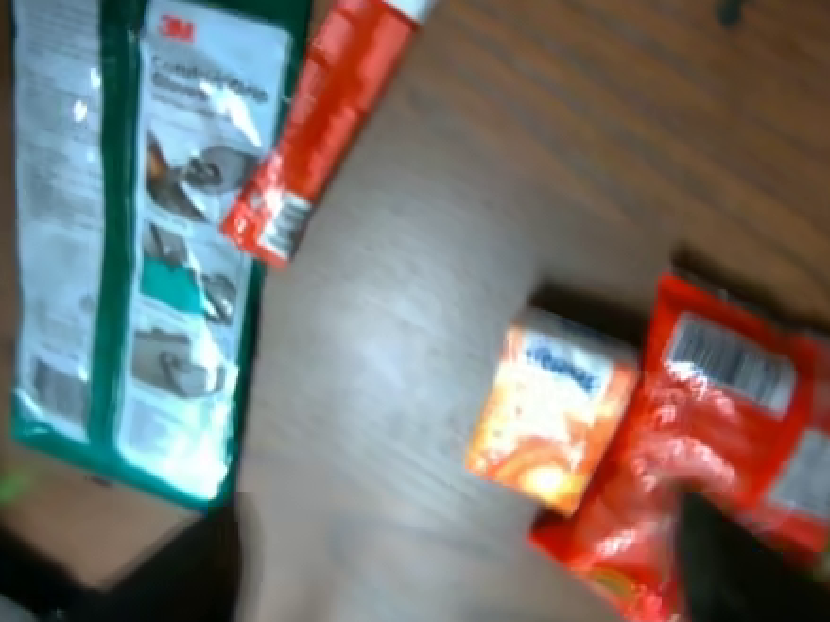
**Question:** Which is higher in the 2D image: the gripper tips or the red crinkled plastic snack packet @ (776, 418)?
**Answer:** the red crinkled plastic snack packet @ (776, 418)

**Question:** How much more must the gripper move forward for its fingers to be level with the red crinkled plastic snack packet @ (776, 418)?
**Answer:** 11.0 cm

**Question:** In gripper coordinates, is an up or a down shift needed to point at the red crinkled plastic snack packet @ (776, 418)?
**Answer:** down

